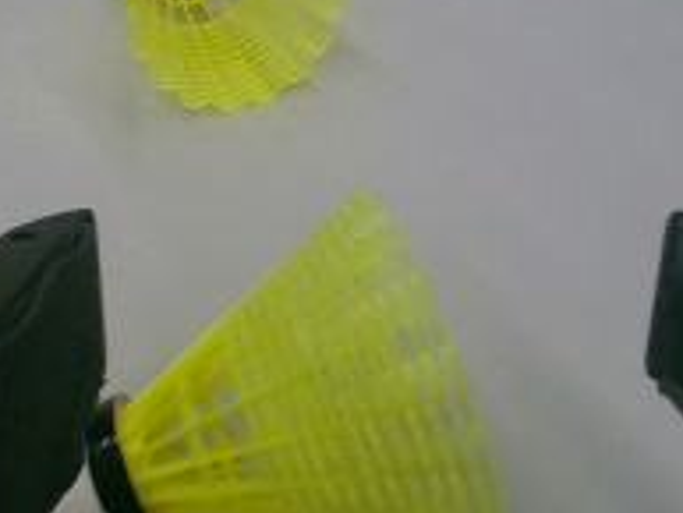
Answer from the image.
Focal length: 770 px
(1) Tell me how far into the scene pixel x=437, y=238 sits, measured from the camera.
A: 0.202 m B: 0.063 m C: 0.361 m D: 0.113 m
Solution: A: 0.202 m
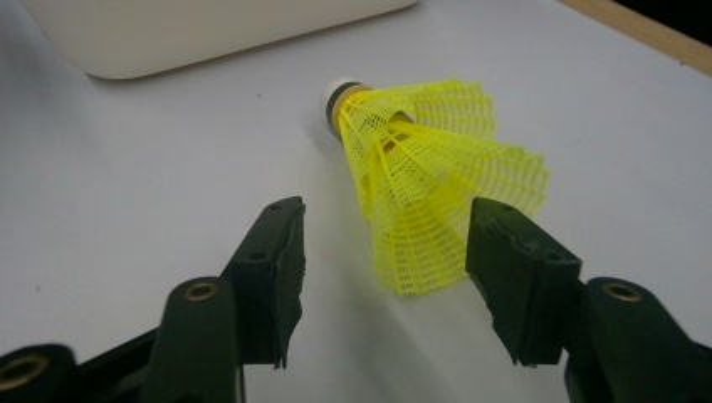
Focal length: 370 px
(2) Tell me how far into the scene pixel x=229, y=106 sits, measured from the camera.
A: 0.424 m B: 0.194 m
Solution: B: 0.194 m
